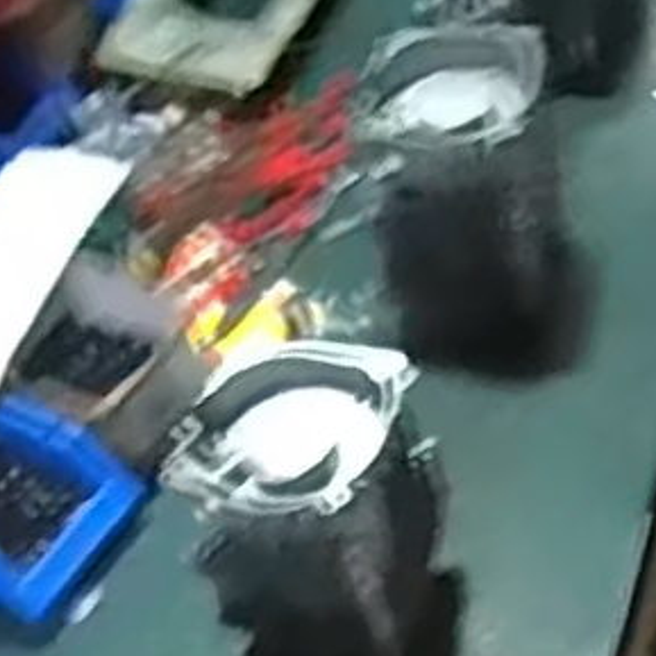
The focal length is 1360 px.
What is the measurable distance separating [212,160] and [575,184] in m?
0.31

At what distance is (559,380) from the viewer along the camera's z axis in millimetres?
998

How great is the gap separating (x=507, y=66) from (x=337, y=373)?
0.28m

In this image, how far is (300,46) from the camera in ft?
4.30

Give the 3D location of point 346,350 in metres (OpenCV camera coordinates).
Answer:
(0.011, 0.013, 0.789)

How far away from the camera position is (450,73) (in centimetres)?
96.1

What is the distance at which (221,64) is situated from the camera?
3.906 ft

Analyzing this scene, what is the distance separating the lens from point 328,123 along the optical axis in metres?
1.21

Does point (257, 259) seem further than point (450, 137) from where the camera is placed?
Yes

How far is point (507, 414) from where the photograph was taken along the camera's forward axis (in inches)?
38.61

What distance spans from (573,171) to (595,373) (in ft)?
0.61

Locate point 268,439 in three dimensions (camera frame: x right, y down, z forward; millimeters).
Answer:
(-35, 67, 821)

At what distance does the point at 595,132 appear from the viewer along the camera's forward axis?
1.15 meters

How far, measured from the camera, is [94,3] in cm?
135.6

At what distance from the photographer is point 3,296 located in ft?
3.27

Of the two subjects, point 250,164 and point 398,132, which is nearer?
point 398,132

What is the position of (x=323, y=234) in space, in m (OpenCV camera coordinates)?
(-0.003, -0.077, 1.157)

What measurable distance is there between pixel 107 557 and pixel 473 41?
0.44 m

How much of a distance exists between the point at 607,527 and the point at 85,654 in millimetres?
370

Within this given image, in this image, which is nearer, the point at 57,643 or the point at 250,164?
the point at 57,643

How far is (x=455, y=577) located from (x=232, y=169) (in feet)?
1.34
